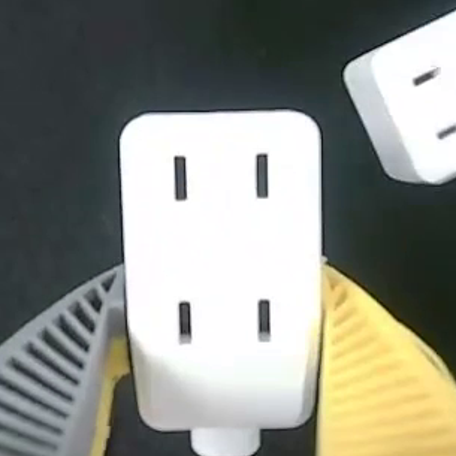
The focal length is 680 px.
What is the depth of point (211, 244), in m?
0.111
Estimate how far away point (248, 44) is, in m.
0.153
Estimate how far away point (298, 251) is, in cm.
11.2
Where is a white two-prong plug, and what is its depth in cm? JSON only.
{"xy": [220, 186], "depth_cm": 11.0}
